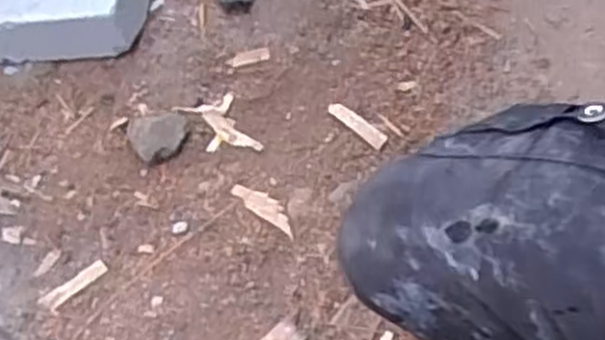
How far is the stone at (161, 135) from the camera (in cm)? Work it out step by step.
Edges: (126, 131), (189, 131)
Physical size ≈ 7.2 cm
Apparent size = 189 - 126 = 63 px
Focal length ≈ 750 px
Distance from the camera = focal length × physical size / apparent size = 750 × 7.2 / 63 = 85.7 cm
